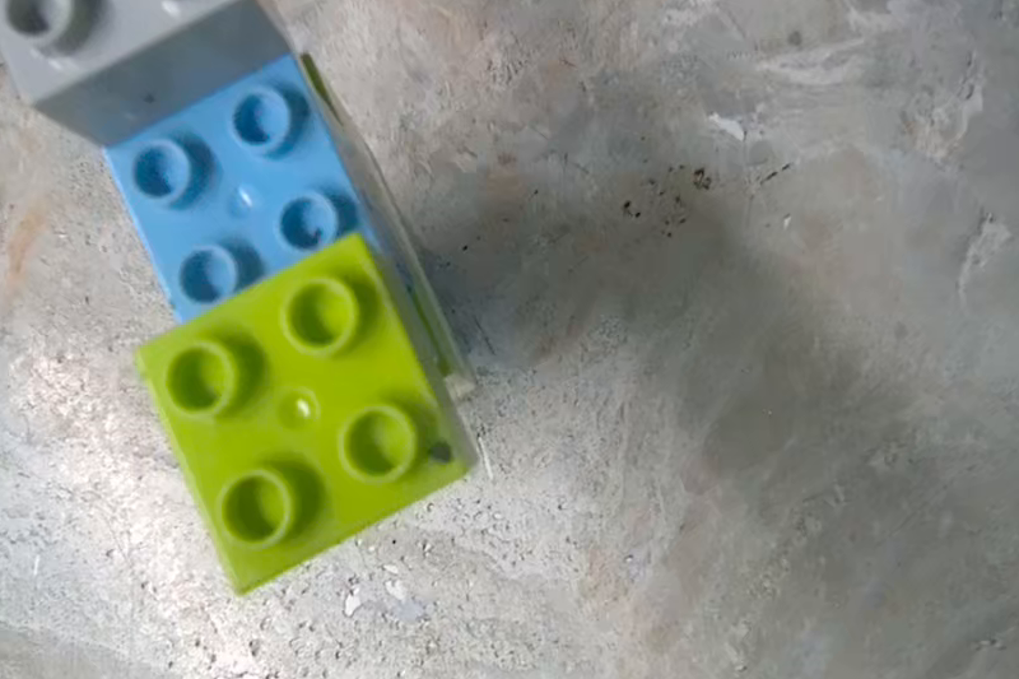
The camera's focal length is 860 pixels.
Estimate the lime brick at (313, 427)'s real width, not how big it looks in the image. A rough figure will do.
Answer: 32 mm.
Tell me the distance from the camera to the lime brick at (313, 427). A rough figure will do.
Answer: 105 mm.
